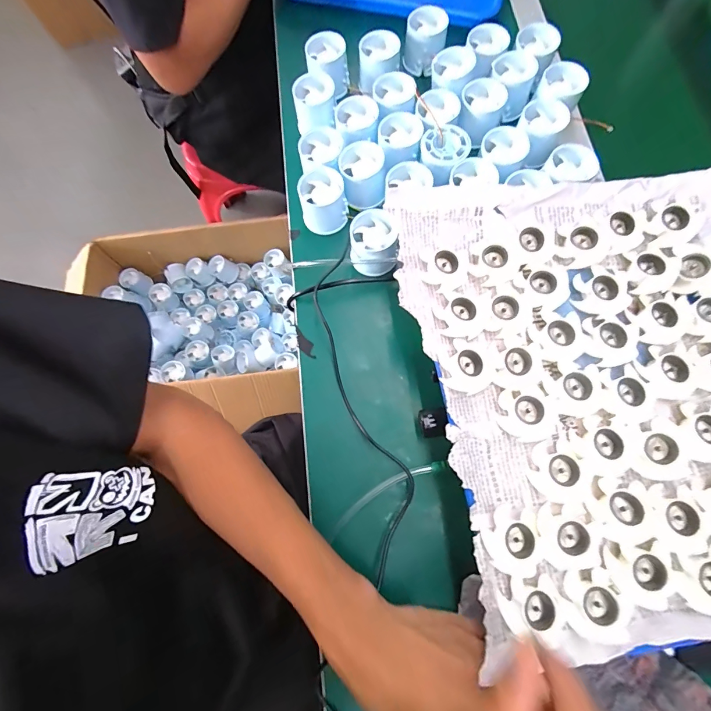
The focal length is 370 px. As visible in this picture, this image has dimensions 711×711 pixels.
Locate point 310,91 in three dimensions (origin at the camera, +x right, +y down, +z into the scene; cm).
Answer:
(-5.5, -33.0, 46.2)

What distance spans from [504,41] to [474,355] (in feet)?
1.48

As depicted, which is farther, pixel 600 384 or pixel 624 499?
pixel 600 384

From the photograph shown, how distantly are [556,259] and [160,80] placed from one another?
59.2cm

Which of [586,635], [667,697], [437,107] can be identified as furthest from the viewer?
[437,107]

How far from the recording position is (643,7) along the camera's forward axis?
77.9 centimetres

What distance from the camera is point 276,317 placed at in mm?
970

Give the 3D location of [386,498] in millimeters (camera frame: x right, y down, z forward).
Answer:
(30, 140, 362)

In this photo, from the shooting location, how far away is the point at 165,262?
91.1cm

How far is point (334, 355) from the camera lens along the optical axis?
1.329ft

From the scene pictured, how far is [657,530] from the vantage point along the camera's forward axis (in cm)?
25.4

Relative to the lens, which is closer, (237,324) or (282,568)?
(282,568)

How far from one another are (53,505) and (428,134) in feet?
1.53

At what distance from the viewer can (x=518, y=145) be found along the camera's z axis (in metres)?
0.43

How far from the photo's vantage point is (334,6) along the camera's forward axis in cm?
55.7

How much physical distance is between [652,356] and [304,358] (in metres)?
0.32

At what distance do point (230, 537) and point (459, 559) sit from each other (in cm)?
21.1

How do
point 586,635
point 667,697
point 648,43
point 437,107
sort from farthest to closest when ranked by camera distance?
1. point 648,43
2. point 437,107
3. point 667,697
4. point 586,635

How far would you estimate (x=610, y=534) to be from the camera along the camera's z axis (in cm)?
26.2

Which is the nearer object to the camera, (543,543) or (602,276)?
(543,543)

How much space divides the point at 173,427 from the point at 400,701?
245 mm

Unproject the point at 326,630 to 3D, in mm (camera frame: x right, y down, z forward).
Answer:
(-21, 196, 265)

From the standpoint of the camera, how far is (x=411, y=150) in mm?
424
